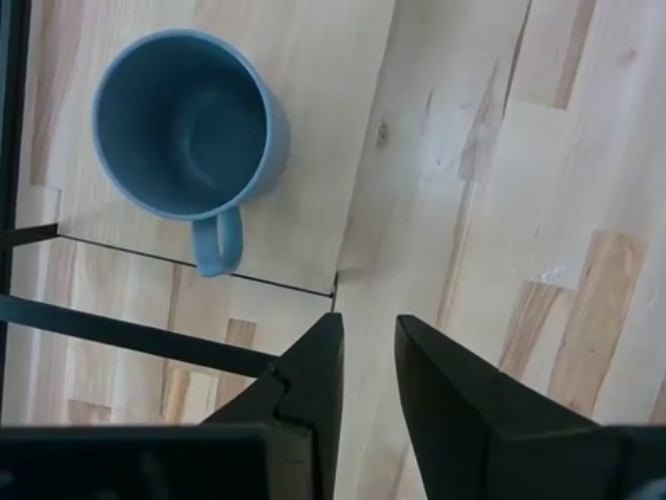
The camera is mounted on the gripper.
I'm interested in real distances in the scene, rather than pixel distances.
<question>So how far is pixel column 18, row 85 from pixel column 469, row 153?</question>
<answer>About 34.5 cm apart.</answer>
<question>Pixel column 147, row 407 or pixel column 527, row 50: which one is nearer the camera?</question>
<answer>Pixel column 527, row 50, by the look of it.</answer>
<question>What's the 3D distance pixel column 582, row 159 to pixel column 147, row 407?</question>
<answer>approx 40.3 cm</answer>
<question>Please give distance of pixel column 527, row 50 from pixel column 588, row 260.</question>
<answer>It's about 16.4 cm.</answer>
